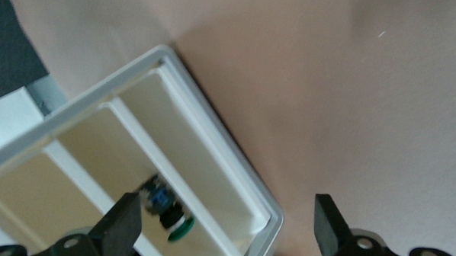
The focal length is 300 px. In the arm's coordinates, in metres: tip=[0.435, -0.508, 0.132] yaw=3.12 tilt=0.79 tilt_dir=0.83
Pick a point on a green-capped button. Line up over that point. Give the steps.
Green-capped button: at (175, 226)
Going straight down, the gripper lands at: (321, 86)
Offset right in the image ~ -0.117 m
Offset up in the image ~ -0.184 m
Image right, in the arm's axes = (cos(yaw), sin(yaw)) = (cos(3.12), sin(3.12)) = (-1.000, 0.022)
Image up, in the arm's axes = (-sin(yaw), cos(yaw)) = (-0.022, -1.000)
Move = offset right * image right + offset up * image up = -0.117 * (-1.000, 0.022) + (-0.184) * (-0.022, -1.000) = (0.121, 0.181) m
Target = tip + move = (0.435, -0.508) + (0.121, 0.181) = (0.556, -0.327) m
Length of the move = sqrt(0.121**2 + 0.181**2) = 0.218 m
Lined up to begin with (within 0.02 m)? 0.218 >= 0.02, so no
